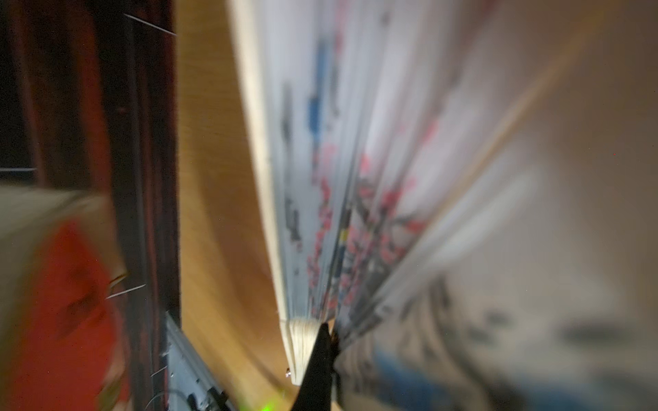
From the surface at column 76, row 133 to the surface at column 110, row 168 it is 61 mm.
The distance from the camera to the surface at column 231, row 282 is 308 mm.
Of the surface at column 142, row 333 and the surface at column 103, row 151, the one sitting further away is the surface at column 142, row 333.
The camera's distance to the surface at column 175, row 310 comes out to 512 mm.
The surface at column 76, row 133 is at a depth of 344 mm.
The surface at column 231, row 282 and the surface at column 114, row 67 are 360 mm apart.
Seen from the camera, the surface at column 114, row 67 lies at a depth of 355 mm.
The scene depth at the surface at column 110, row 168 is 386 mm.
